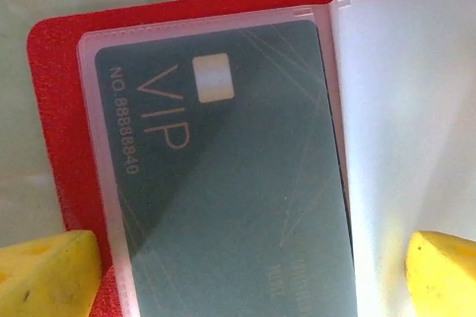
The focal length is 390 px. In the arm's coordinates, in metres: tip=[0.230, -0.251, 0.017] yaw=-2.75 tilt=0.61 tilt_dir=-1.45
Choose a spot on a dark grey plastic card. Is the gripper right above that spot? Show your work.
Dark grey plastic card: pixel (219, 118)
Spot straight below the gripper: (250, 226)
Error right in the picture: about -0.008 m
Error up in the picture: about 0.027 m
Picture right, in the arm's axes = (cos(yaw), sin(yaw)) = (cos(-2.75), sin(-2.75)) = (-0.924, -0.382)
Picture up, in the arm's axes = (-sin(yaw), cos(yaw)) = (0.382, -0.924)
Move = error right * picture right + error up * picture up = -0.008 * (-0.924, -0.382) + 0.027 * (0.382, -0.924) = (0.018, -0.022) m
New position = tip + move = (0.230, -0.251) + (0.018, -0.022) = (0.248, -0.273) m
Length of the move = sqrt(0.018^2 + (-0.022)^2) = 0.028 m
Lined up (within 0.02 m)? 0.028 >= 0.02, so no
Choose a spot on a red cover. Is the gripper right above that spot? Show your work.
Red cover: pixel (52, 39)
Spot straight below the gripper: (250, 226)
Error right in the picture: about -0.049 m
Error up in the picture: about 0.045 m
Picture right, in the arm's axes = (cos(yaw), sin(yaw)) = (cos(-2.75), sin(-2.75)) = (-0.924, -0.382)
Picture up, in the arm's axes = (-sin(yaw), cos(yaw)) = (0.382, -0.924)
Move = error right * picture right + error up * picture up = -0.049 * (-0.924, -0.382) + 0.045 * (0.382, -0.924) = (0.062, -0.023) m
New position = tip + move = (0.230, -0.251) + (0.062, -0.023) = (0.292, -0.274) m
Length of the move = sqrt(0.062^2 + (-0.023)^2) = 0.066 m
Lined up (within 0.02 m)? 0.066 >= 0.02, so no
